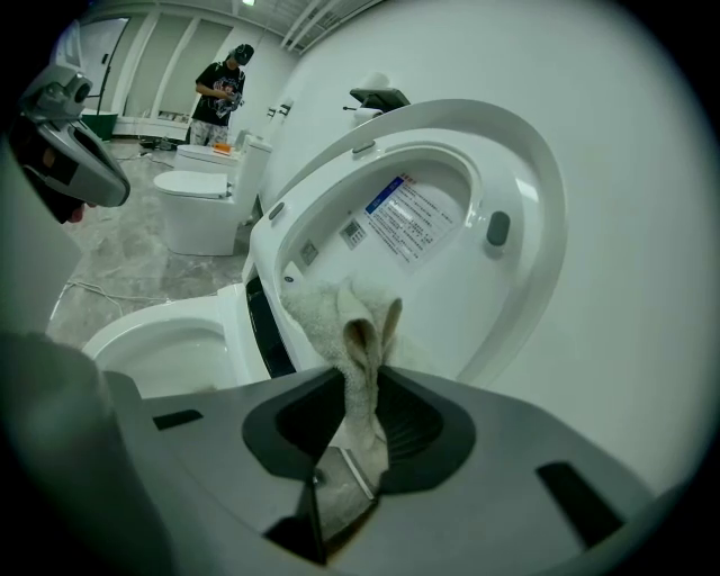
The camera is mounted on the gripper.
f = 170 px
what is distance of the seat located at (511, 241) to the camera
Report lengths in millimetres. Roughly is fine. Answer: Its depth is about 124 millimeters.
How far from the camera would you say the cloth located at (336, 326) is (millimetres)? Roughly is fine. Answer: It's roughly 105 millimeters from the lens.
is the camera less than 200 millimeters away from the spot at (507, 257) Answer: yes
